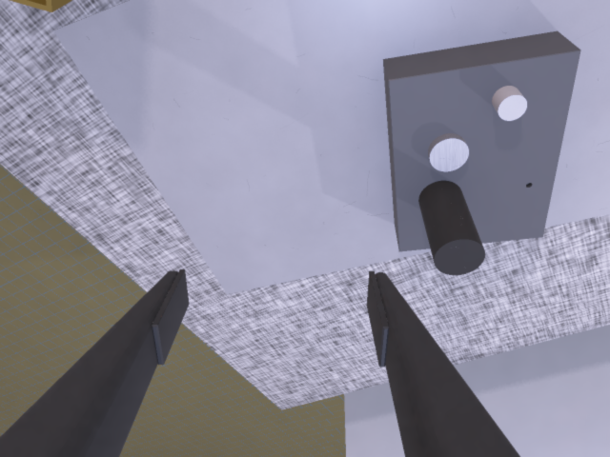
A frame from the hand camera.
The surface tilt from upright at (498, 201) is 90°.
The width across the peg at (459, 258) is 3 centimetres.
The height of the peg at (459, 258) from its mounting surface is 6 centimetres.
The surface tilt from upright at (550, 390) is 0°.
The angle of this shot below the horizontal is 50°.
